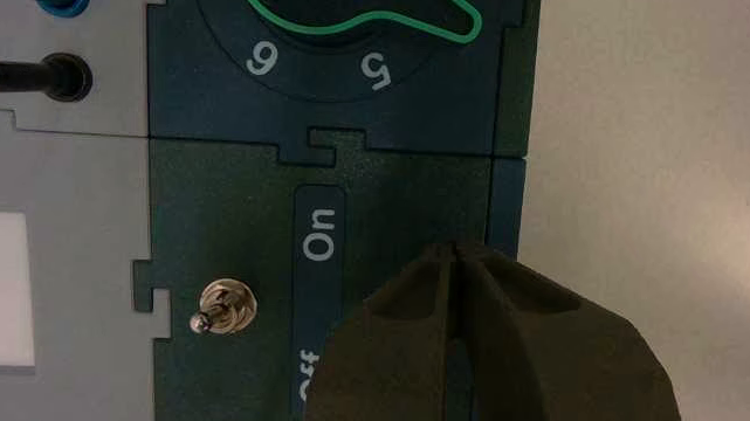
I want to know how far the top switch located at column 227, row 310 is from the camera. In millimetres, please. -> 148 mm
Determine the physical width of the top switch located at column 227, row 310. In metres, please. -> 0.017 m
